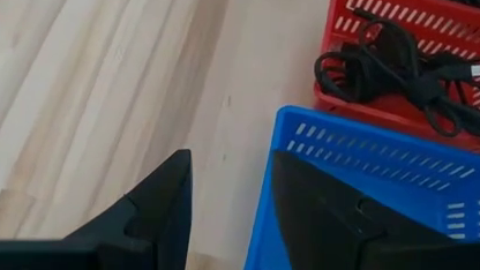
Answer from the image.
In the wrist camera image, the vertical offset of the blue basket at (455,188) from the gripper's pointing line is 3 inches down.
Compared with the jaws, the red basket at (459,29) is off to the right.
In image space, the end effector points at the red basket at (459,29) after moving up.
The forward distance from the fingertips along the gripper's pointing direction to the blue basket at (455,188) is 5 inches.
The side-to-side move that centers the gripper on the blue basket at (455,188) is 7 inches right.
